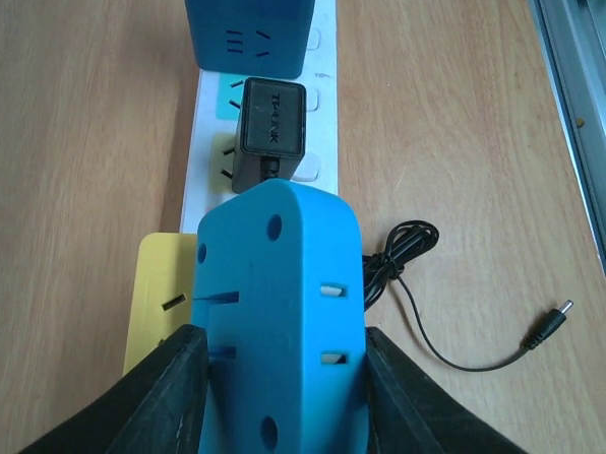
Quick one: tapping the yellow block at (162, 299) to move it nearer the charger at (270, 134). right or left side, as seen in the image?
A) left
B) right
A

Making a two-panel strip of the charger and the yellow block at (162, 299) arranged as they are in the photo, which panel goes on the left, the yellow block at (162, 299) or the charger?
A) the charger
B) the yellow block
B

